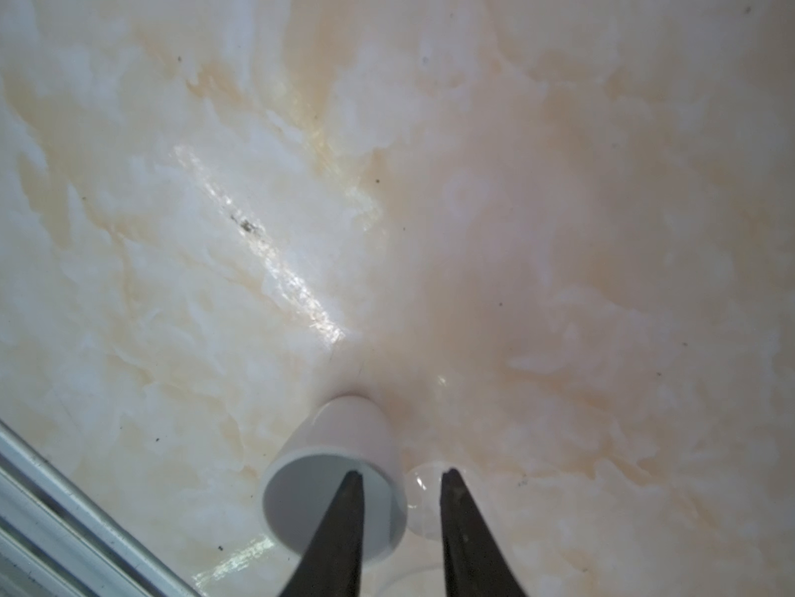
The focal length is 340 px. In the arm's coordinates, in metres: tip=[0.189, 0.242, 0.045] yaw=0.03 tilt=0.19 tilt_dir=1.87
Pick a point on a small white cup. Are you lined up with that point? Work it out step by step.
Small white cup: at (294, 508)
Where the gripper would land: (395, 490)
Gap right in the image ≈ -0.031 m
Gap up in the image ≈ -0.011 m
Image right, in the arm's axes = (cos(yaw), sin(yaw)) = (cos(0.03), sin(0.03)) = (1.000, 0.030)
Image up, in the arm's axes = (-sin(yaw), cos(yaw)) = (-0.030, 1.000)
Move = gap right · image right + gap up · image up = -0.031 · (1.000, 0.030) + (-0.011) · (-0.030, 1.000) = (-0.031, -0.012) m
Goal = tip + move = (0.189, 0.242) + (-0.031, -0.012) = (0.158, 0.230) m
Distance to move = √((-0.031)² + (-0.012)²) = 0.033 m
Lined up (within 0.02 m)? 0.033 ≥ 0.02, so no
